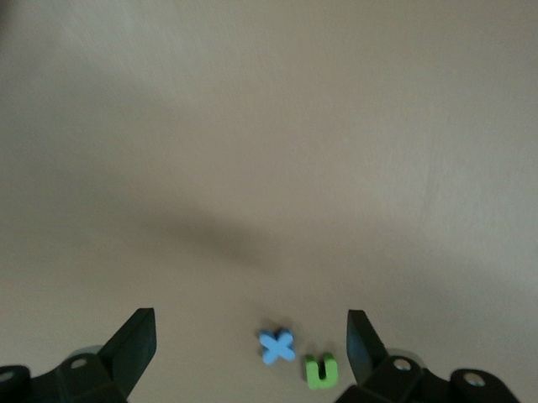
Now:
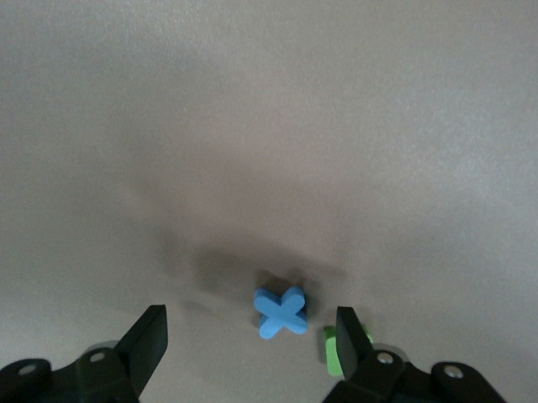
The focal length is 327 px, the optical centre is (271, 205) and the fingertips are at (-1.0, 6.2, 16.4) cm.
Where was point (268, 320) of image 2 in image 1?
[269, 351]
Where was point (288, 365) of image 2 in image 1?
[282, 383]
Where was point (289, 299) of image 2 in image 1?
[282, 336]
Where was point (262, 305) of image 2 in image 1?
[265, 341]
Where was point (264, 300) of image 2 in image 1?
[266, 338]
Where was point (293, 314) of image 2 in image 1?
[285, 347]
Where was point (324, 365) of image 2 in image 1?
[305, 382]
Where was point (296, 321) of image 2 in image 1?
[287, 352]
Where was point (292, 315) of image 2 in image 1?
[285, 347]
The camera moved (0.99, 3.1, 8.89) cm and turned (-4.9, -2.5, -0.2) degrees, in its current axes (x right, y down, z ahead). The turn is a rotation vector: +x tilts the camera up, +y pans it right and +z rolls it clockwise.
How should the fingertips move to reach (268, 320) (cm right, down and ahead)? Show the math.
Same point in image 1: (269, 351)
Lens distortion: small, but the point shifts too little to triangulate reliably
Depth by eye ≈ 15.8 cm
Right of the camera = (x - centre x) · depth / focal length = (268 - 271) · 15.8 / 327 = -0.1 cm
Down from the camera = (y - centre y) · depth / focal length = (320 - 205) · 15.8 / 327 = 5.6 cm
From the fingertips = (right, down, depth) - fingertips = (-0.1, 5.6, 15.8) - (-1.0, 6.2, 16.4) = (0.9, -0.6, -0.6) cm
Would closing now pinch that exact spot? yes
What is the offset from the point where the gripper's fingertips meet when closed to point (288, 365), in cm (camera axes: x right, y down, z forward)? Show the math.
Same point in image 1: (282, 383)
Lens distortion: small
With the camera's turn undone = (282, 383) rotated by (4.9, 2.5, 0.2) degrees = (295, 349)
Parallax in y = 349 - 365 = -16 px
Pixels from centre = 349 - 205 = 144 px
Depth = (focal length · move down - pixels from centre · move ahead) / parallax = (327 · 3.1 - 144 · 8.89) / (-16) = (1013.7 - 1280.16) / (-16) = -266.46 / (-16) = 16.7 cm
Right of the camera = (x - centre x) · depth / focal length = (288 - 271) · 16.7 / 327 = 0.9 cm
Down from the camera = (y - centre y) · depth / focal length = (365 - 205) · 16.7 / 327 = 8.2 cm
From the fingertips = (right, down, depth) - fingertips = (0.9, 8.2, 16.7) - (-1.0, 6.2, 16.4) = (1.9, 2.0, 0.3) cm
Would closing now pinch that exact spot? no
